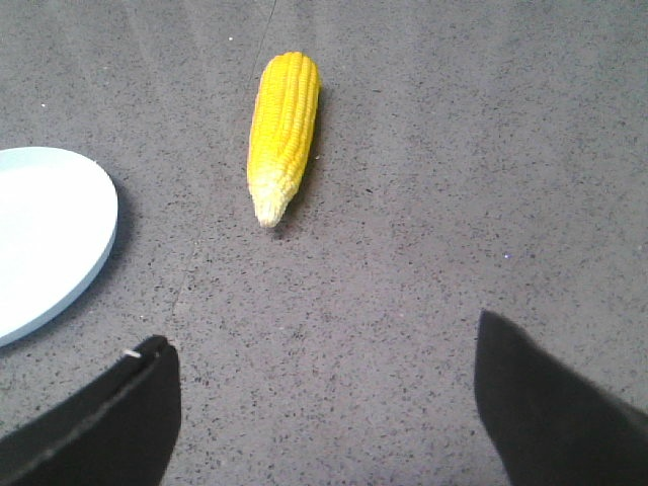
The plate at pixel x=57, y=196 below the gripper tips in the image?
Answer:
No.
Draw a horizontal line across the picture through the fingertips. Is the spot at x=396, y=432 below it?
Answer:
Yes.
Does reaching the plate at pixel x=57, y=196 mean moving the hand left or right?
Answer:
It's left for the plate at pixel x=57, y=196.
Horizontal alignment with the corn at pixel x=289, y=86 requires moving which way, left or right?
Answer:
I'd say left.
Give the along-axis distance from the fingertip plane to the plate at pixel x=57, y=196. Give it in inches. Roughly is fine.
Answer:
About 11 inches along the axis.
